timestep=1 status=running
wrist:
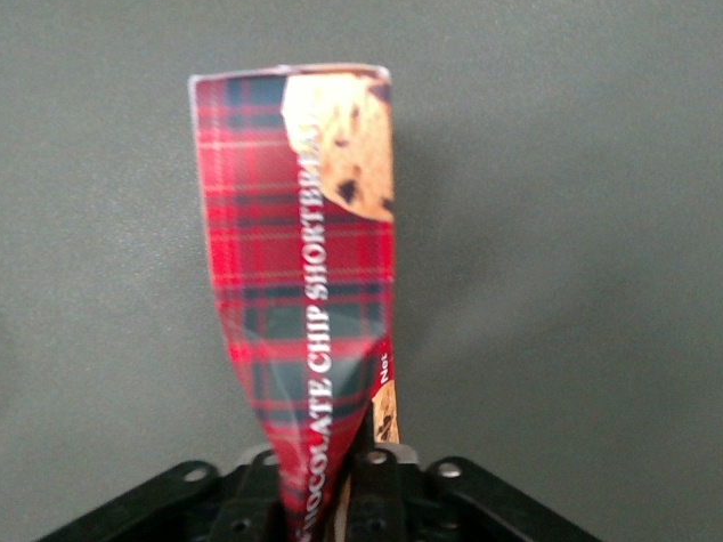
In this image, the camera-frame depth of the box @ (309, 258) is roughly 3.4 inches.
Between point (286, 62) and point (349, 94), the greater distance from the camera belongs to point (286, 62).
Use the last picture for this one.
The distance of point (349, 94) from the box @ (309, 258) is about 1.3 inches.
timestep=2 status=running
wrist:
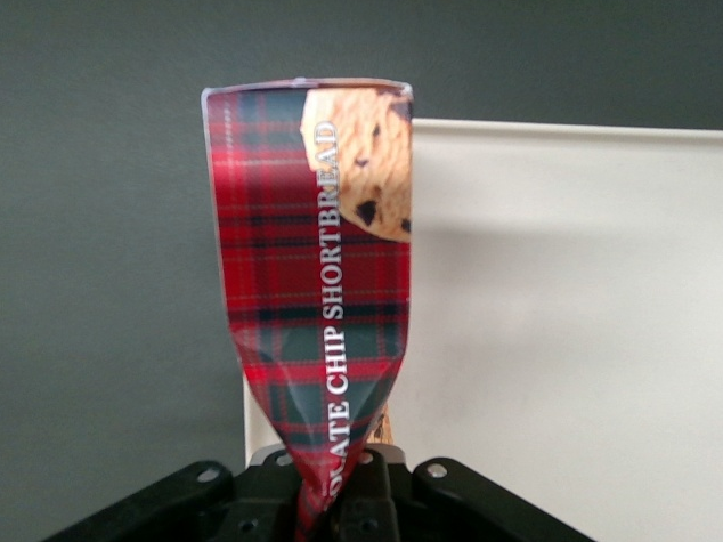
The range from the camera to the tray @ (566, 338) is 9.3 inches.
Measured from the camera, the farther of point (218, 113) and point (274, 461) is point (274, 461).
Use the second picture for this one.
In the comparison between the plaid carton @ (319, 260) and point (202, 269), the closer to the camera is the plaid carton @ (319, 260).
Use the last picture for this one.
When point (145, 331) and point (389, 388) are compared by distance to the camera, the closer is point (389, 388).
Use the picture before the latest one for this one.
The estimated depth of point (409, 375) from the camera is 7.3 inches.
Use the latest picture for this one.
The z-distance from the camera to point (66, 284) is 9.1 inches.
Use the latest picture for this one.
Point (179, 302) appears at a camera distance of 9.2 inches.
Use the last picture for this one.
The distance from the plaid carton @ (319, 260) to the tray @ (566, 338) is 7.6 inches.
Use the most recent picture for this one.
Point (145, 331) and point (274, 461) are 6.0 inches apart.
